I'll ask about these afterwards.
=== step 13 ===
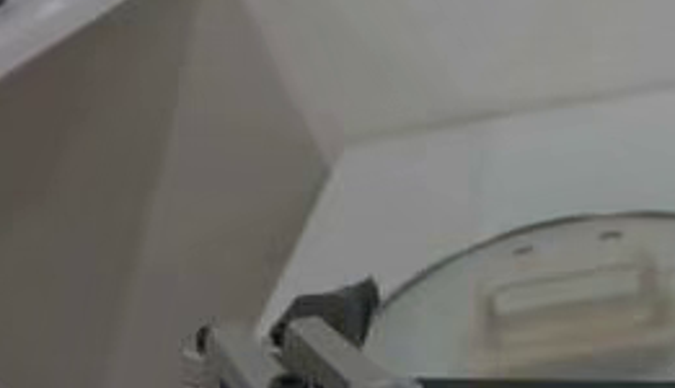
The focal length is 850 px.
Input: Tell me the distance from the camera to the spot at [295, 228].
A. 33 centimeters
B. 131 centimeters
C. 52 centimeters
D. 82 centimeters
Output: D
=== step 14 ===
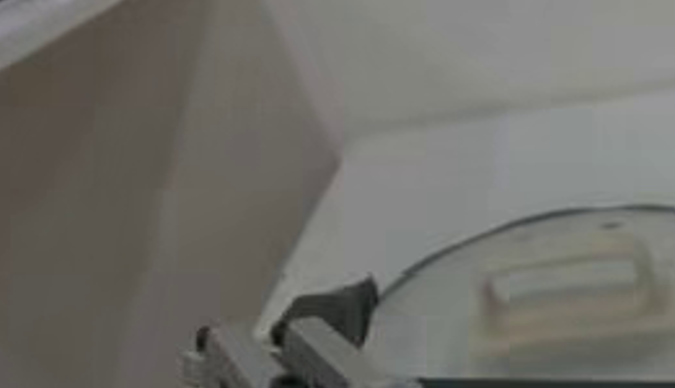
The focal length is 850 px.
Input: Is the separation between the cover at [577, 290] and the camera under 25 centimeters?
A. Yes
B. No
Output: B
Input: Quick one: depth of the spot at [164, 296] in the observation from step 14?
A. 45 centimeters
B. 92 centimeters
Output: B
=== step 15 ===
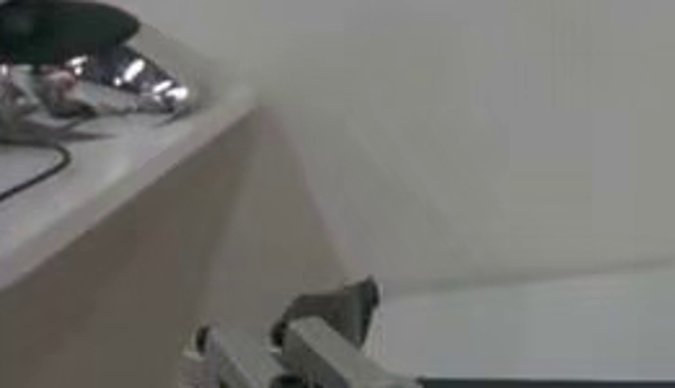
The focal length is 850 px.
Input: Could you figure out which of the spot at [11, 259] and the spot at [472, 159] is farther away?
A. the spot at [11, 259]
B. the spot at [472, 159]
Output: B
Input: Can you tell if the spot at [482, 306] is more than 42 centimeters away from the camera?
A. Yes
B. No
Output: A
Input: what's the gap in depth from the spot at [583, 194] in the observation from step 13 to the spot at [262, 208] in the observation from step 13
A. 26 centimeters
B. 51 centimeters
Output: A
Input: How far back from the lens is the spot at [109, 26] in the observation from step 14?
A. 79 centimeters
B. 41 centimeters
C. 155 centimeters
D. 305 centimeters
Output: A
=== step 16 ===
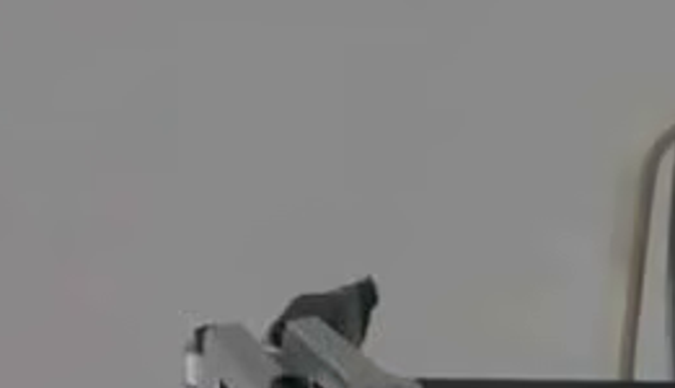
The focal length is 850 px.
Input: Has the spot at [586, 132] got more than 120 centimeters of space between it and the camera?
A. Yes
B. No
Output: B
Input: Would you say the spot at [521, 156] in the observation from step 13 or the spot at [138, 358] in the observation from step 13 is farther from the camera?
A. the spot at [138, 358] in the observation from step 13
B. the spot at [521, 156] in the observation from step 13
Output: A
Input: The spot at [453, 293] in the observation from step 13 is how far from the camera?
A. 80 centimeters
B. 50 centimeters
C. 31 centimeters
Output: B
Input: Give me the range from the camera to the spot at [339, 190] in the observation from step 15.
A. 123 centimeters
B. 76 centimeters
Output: B
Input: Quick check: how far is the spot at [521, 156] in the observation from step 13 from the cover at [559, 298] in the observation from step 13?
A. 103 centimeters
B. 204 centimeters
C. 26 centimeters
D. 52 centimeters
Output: C
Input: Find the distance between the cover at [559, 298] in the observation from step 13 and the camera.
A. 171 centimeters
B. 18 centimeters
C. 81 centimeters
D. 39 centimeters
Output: D
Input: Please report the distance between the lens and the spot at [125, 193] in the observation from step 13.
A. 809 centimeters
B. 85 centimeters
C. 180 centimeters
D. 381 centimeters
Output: B
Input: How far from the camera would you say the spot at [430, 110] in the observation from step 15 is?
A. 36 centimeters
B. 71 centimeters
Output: B
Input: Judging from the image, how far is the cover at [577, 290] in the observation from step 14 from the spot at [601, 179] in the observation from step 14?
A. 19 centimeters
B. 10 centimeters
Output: A
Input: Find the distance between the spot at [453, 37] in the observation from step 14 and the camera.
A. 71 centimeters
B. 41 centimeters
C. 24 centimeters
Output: A
